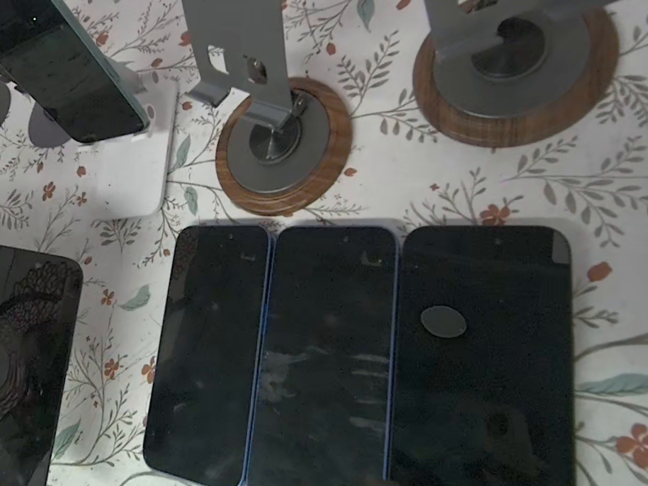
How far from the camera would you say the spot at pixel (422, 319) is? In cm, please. 25.9
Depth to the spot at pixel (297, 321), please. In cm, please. 27.4
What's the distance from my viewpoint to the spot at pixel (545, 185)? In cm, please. 27.5
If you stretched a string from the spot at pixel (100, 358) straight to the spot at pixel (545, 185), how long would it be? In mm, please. 284
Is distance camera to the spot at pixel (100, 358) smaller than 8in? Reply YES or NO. NO
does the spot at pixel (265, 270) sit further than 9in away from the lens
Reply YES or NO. YES
